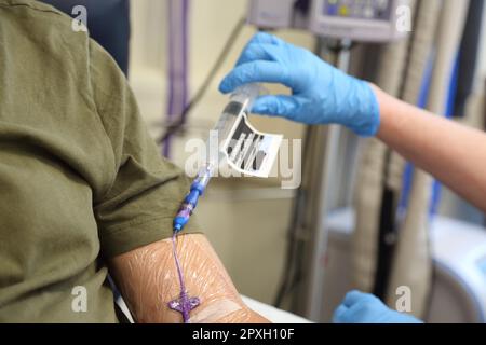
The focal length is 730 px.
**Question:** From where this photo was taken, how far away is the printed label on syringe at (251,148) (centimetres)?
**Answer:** 68.4

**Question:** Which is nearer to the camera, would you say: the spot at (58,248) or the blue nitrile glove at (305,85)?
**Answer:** spot at (58,248)

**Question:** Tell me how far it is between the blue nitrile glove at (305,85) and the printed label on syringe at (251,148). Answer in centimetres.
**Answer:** 15.0

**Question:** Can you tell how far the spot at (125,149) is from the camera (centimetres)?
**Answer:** 64.3

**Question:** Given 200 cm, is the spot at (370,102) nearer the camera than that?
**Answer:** Yes.

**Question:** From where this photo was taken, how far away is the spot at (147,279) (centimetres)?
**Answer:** 63.5

